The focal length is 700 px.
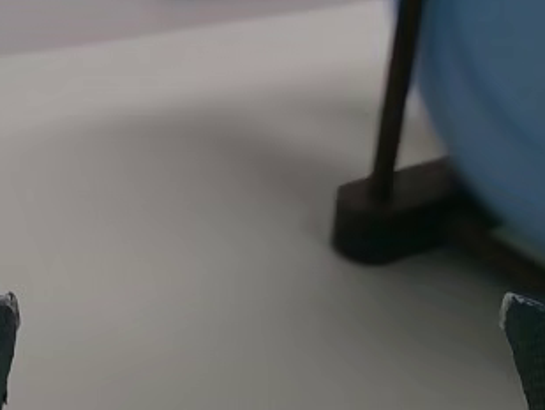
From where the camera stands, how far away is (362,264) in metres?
0.231

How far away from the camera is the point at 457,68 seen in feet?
0.677

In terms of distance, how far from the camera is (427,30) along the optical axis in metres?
0.212

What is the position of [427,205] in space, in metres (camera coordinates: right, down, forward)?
(0.049, 0.001, 0.227)

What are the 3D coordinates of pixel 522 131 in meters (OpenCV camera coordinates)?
(0.065, -0.019, 0.192)

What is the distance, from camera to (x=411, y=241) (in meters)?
0.231

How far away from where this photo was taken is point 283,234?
24.2 cm

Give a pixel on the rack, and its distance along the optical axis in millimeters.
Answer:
(381, 220), 221 millimeters

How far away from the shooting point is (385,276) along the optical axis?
226 millimetres

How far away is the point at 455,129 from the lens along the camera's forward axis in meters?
0.216

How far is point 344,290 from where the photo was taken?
0.216m
